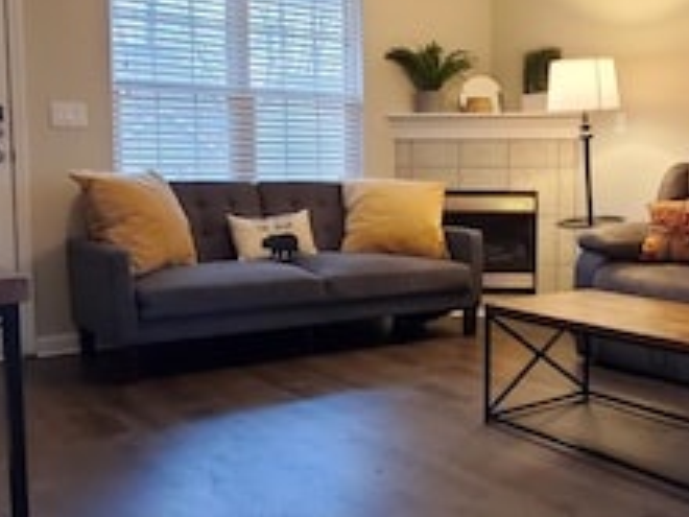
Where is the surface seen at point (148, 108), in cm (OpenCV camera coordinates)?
(-96, -75, 453)

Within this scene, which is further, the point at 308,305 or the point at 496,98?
the point at 496,98

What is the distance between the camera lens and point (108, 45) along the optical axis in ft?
14.3

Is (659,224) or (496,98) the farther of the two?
(496,98)

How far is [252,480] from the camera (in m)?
2.56

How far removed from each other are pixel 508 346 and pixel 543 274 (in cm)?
91

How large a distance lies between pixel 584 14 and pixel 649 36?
0.51 meters

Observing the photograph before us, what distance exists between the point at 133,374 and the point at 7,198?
1.07 metres

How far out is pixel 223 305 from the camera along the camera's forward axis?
12.4 ft

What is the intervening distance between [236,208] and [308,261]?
0.50 m

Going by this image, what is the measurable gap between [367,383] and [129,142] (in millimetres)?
1803

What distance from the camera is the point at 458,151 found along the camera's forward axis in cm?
518

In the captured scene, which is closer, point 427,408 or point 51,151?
point 427,408

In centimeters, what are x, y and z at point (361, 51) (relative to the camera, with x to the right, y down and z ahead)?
(11, -120, 516)

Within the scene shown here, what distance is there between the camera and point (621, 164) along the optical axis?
4.81 meters

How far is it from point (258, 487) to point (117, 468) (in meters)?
0.46

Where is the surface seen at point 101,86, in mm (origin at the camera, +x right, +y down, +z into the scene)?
(-1144, -823, 4351)

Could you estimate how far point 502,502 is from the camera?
7.71 ft

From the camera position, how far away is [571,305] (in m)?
2.98

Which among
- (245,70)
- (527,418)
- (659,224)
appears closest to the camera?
(527,418)

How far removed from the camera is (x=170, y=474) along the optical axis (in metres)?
2.63

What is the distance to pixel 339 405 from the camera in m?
3.30

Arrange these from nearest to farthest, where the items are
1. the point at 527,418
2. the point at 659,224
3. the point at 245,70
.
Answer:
the point at 527,418
the point at 659,224
the point at 245,70
